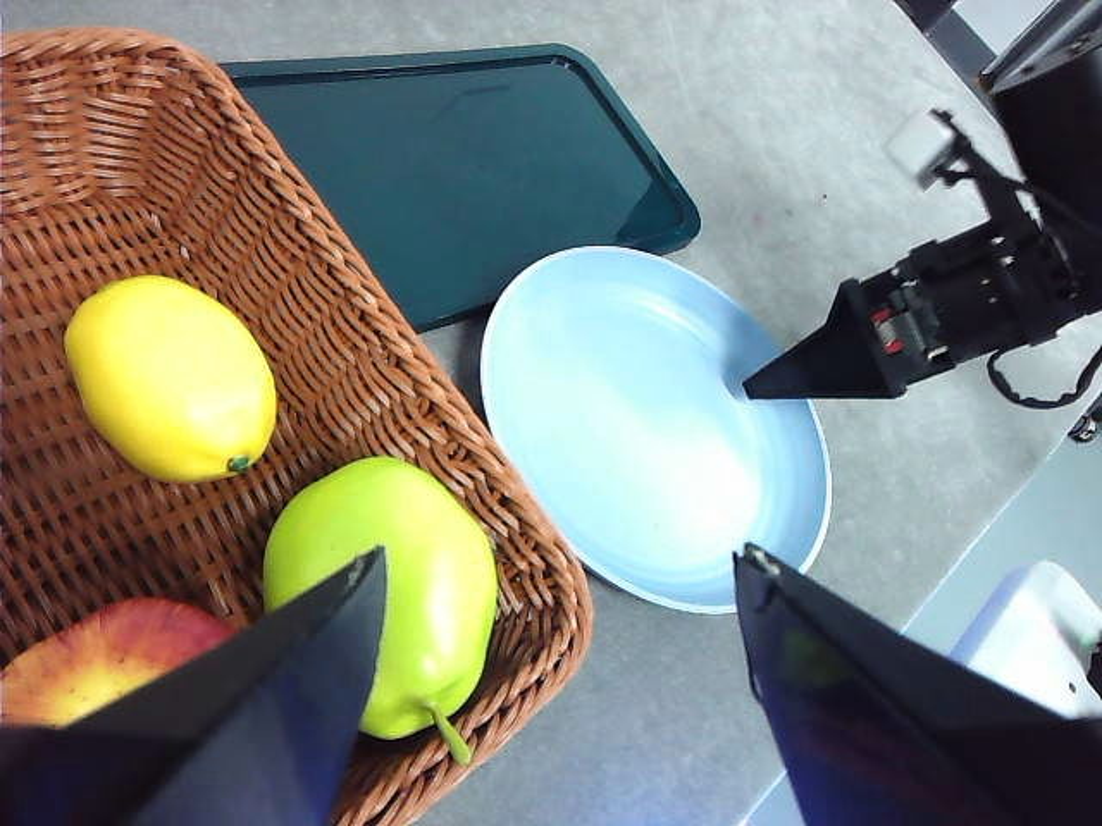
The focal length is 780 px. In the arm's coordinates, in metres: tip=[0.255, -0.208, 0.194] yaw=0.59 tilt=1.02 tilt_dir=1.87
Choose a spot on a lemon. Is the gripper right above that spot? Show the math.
Lemon: pixel (169, 381)
Where the gripper would land: (345, 764)
Error right in the picture ≈ -0.082 m
Error up in the picture ≈ 0.095 m
Picture right, in the arm's axes = (cos(yaw), sin(yaw)) = (cos(0.59), sin(0.59)) = (0.831, 0.556)
Picture up, in the arm's axes = (-sin(yaw), cos(yaw)) = (-0.556, 0.831)
Move = error right × picture right + error up × picture up = -0.082 × (0.831, 0.556) + 0.095 × (-0.556, 0.831) = (-0.121, 0.033) m
Target = tip + move = (0.255, -0.208) + (-0.121, 0.033) = (0.134, -0.175) m
Distance to move = √((-0.121)² + 0.033²) = 0.125 m
Lined up (within 0.02 m)? 0.125 ≥ 0.02, so no
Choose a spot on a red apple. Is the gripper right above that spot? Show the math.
Red apple: pixel (95, 661)
Where the gripper would land: (345, 764)
Error right in the picture ≈ -0.075 m
Error up in the picture ≈ 0.006 m
Picture right, in the arm's axes = (cos(yaw), sin(yaw)) = (cos(0.59), sin(0.59)) = (0.831, 0.556)
Picture up, in the arm's axes = (-sin(yaw), cos(yaw)) = (-0.556, 0.831)
Move = error right × picture right + error up × picture up = -0.075 × (0.831, 0.556) + 0.006 × (-0.556, 0.831) = (-0.066, -0.037) m
Target = tip + move = (0.255, -0.208) + (-0.066, -0.037) = (0.189, -0.245) m
Distance to move = √((-0.066)² + (-0.037)²) = 0.076 m
Lined up (within 0.02 m)? 0.076 ≥ 0.02, so no
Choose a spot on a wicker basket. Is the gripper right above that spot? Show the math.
Wicker basket: pixel (121, 155)
Where the gripper would land: (345, 764)
Error right in the picture ≈ -0.131 m
Error up in the picture ≈ 0.216 m
Picture right, in the arm's axes = (cos(yaw), sin(yaw)) = (cos(0.59), sin(0.59)) = (0.831, 0.556)
Picture up, in the arm's axes = (-sin(yaw), cos(yaw)) = (-0.556, 0.831)
Move = error right × picture right + error up × picture up = -0.131 × (0.831, 0.556) + 0.216 × (-0.556, 0.831) = (-0.229, 0.107) m
Target = tip + move = (0.255, -0.208) + (-0.229, 0.107) = (0.026, -0.101) m
Distance to move = √((-0.229)² + 0.107²) = 0.253 m
Lined up (within 0.02 m)? 0.253 ≥ 0.02, so no
